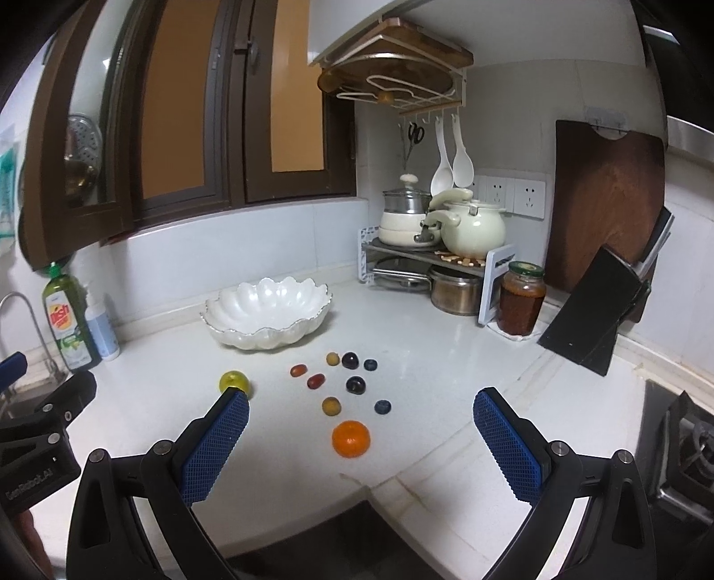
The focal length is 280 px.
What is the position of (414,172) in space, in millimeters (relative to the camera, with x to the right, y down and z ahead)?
(150, -380, 704)

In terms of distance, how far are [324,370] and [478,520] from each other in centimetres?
33.0

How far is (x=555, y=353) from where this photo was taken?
1.490 ft

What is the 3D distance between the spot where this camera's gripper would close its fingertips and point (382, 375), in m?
0.318

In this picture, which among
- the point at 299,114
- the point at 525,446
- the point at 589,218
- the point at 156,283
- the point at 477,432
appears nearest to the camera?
the point at 525,446

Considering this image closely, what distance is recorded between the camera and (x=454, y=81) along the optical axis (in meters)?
0.439

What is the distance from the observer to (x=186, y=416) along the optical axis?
32.8cm

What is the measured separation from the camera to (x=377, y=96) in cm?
50.8

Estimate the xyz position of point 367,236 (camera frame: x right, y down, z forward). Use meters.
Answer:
(0.017, -0.202, 0.772)

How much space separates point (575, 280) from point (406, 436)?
0.498m

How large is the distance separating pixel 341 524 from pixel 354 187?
34.35 inches

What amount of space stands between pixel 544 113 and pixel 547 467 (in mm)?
706

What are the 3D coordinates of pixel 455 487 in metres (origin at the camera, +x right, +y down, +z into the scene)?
(0.102, 0.197, 0.240)

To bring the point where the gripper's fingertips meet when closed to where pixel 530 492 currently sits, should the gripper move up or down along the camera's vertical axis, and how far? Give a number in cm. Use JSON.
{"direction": "down", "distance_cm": 2.0}

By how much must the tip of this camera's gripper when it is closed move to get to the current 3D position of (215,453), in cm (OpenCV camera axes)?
(-5.1, 1.3, -5.5)

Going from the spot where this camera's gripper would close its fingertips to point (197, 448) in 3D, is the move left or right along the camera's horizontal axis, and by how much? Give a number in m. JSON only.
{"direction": "left", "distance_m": 0.051}

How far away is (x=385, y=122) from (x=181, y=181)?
0.641m

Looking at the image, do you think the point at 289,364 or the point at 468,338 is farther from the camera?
the point at 468,338

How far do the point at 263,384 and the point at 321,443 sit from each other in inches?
6.14

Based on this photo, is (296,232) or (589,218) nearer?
(589,218)

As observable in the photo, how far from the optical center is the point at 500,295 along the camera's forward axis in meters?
0.538

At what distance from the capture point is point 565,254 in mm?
481

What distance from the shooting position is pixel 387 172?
80.4 cm

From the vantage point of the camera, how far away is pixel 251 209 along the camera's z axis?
640 mm

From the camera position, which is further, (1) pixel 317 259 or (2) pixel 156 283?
(1) pixel 317 259

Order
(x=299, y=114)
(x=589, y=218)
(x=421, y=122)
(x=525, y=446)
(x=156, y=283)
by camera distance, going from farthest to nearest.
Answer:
1. (x=299, y=114)
2. (x=421, y=122)
3. (x=156, y=283)
4. (x=589, y=218)
5. (x=525, y=446)

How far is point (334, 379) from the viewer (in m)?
0.428
